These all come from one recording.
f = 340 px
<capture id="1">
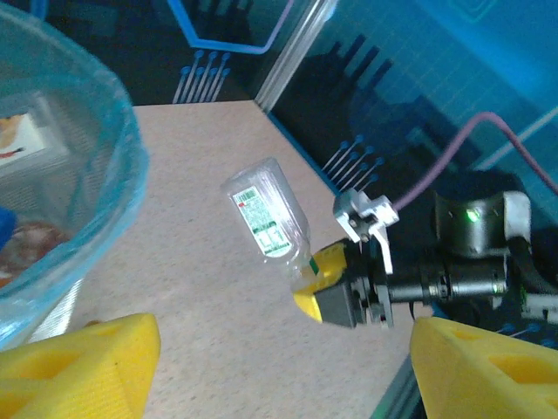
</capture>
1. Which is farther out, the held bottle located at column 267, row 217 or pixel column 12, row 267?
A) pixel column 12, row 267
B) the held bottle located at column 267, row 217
B) the held bottle located at column 267, row 217
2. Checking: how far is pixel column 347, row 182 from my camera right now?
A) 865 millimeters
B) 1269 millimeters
A) 865 millimeters
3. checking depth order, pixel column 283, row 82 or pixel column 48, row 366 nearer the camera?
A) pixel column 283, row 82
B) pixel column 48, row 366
B) pixel column 48, row 366
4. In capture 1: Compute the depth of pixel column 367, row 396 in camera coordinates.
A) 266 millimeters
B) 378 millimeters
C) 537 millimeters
C) 537 millimeters
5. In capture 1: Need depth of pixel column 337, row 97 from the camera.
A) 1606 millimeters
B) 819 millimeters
B) 819 millimeters
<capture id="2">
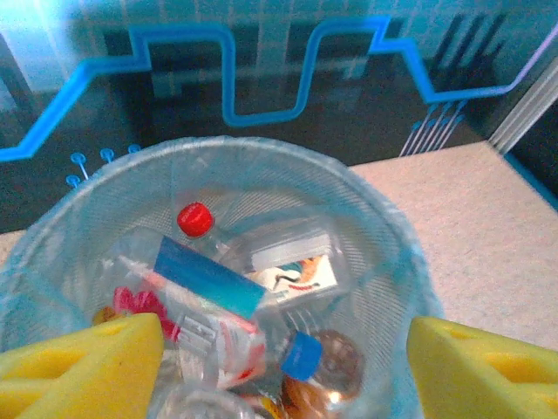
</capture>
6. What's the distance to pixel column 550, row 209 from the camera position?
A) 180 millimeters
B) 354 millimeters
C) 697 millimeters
C) 697 millimeters
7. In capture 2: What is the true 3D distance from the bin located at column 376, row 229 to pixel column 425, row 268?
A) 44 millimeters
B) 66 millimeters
A) 44 millimeters
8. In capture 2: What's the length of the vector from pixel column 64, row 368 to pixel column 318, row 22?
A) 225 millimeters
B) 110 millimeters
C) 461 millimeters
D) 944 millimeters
C) 461 millimeters
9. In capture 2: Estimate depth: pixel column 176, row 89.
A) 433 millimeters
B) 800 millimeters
A) 433 millimeters
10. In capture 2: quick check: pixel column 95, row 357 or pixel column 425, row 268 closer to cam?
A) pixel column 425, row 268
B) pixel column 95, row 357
B) pixel column 95, row 357
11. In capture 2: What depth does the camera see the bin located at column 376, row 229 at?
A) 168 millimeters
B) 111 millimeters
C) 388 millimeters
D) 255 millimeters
D) 255 millimeters
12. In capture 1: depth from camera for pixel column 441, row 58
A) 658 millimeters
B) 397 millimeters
A) 658 millimeters
